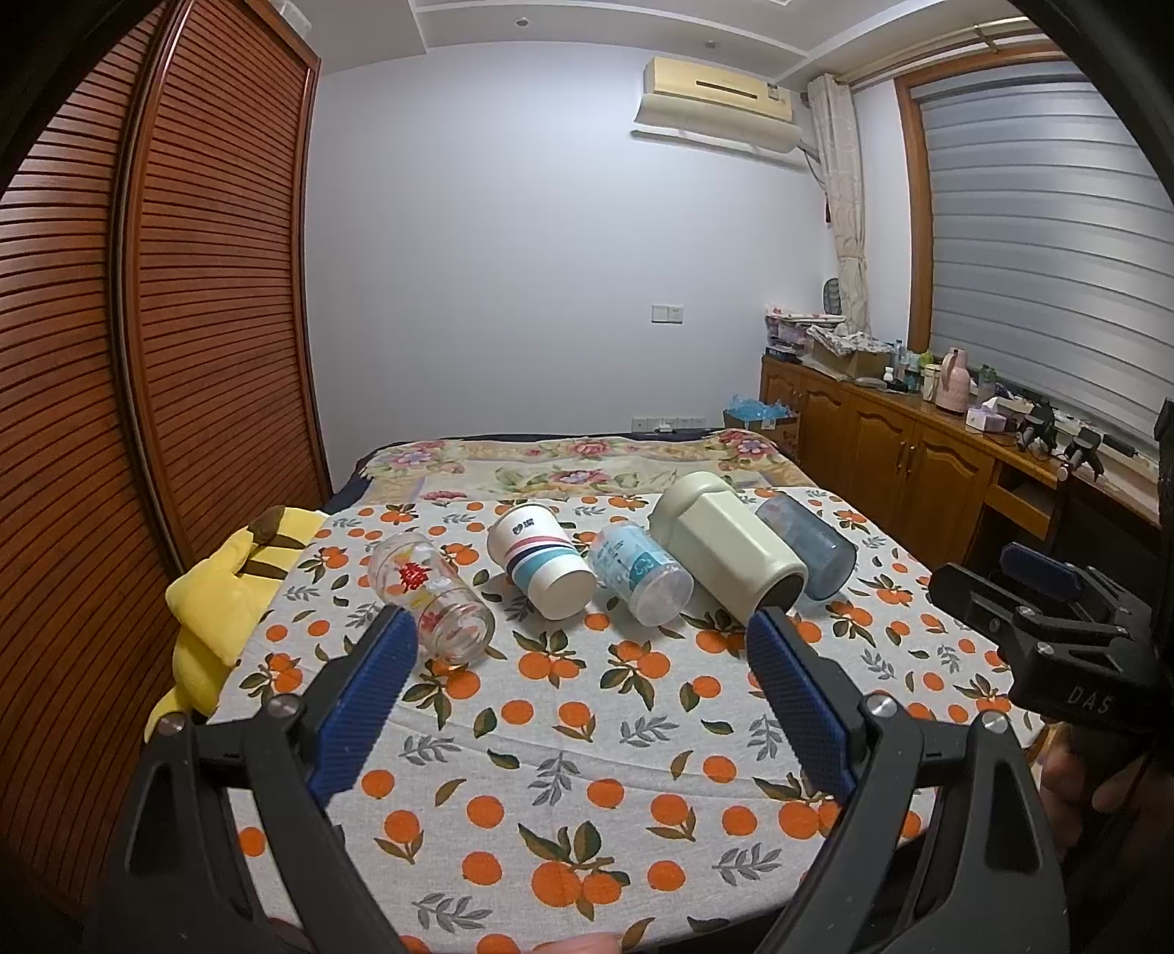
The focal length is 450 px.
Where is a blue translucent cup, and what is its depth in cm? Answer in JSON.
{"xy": [808, 544], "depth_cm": 36.8}
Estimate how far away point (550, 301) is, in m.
2.11
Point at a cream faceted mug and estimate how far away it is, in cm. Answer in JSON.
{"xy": [727, 547], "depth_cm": 34.2}
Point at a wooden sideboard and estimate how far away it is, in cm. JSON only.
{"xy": [918, 441], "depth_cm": 130.9}
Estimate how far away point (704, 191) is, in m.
1.97
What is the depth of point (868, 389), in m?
1.59
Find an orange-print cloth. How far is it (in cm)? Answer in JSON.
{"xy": [588, 734], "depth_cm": 25.3}
